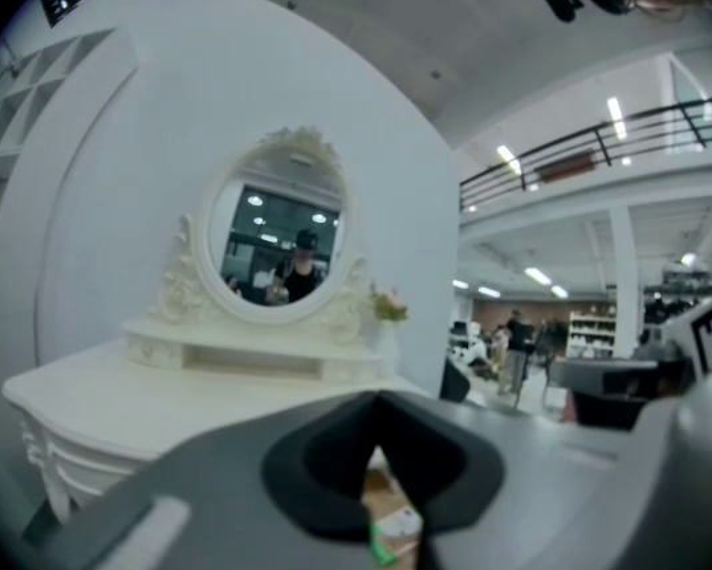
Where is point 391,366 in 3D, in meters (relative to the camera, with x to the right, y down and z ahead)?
(0.119, 0.277, 0.635)

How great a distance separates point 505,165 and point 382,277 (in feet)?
11.637

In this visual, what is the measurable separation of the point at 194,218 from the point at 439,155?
1.223 m

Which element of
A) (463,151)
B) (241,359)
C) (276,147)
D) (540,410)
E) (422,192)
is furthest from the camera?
(463,151)

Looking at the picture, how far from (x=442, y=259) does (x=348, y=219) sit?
1.753 ft

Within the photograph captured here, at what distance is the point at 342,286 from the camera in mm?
669

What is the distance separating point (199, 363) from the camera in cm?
45.9

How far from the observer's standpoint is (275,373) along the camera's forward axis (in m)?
0.531

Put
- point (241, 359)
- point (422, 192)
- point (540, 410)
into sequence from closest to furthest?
1. point (241, 359)
2. point (422, 192)
3. point (540, 410)

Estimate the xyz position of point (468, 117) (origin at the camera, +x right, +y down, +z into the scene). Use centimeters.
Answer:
(226.0, -355.6, 309.1)

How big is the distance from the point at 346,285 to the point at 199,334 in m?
0.464

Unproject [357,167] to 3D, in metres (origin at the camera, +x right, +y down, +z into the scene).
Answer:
(0.000, -0.480, 0.753)

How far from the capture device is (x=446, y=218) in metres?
0.984

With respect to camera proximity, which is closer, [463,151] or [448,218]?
[448,218]

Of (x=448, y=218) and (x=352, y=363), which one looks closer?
(x=352, y=363)

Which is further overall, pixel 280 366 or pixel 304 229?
pixel 304 229

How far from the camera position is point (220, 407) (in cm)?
31.1

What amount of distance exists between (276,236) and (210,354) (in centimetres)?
41.6

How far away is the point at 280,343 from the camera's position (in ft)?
1.777

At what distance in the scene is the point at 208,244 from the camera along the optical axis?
1.750 ft

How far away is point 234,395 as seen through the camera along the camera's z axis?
0.368 m

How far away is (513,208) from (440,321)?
2.510 metres

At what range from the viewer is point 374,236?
773 mm
